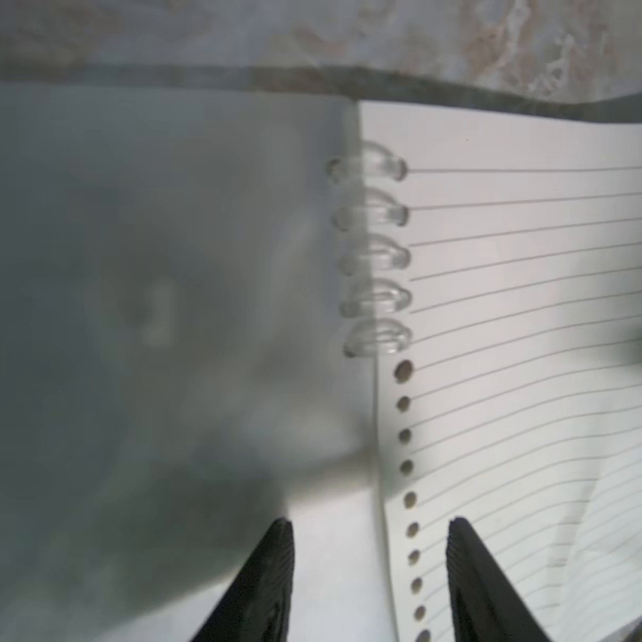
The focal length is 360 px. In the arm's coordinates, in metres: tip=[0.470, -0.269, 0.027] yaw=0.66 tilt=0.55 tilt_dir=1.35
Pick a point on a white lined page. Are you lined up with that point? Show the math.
White lined page: at (555, 235)
Spot straight below the gripper: (348, 497)
Gap right in the image: about 0.072 m
Gap up in the image: about 0.075 m
Image right, in the arm's axes = (cos(yaw), sin(yaw)) = (cos(0.66), sin(0.66)) = (0.790, 0.613)
Image up, in the arm's axes = (-sin(yaw), cos(yaw)) = (-0.613, 0.790)
Move = gap right * image right + gap up * image up = 0.072 * (0.790, 0.613) + 0.075 * (-0.613, 0.790) = (0.011, 0.103) m
Target = tip + move = (0.470, -0.269) + (0.011, 0.103) = (0.481, -0.166) m
Distance to move = sqrt(0.011^2 + 0.103^2) = 0.104 m
Lined up (within 0.02 m)? 0.104 >= 0.02, so no
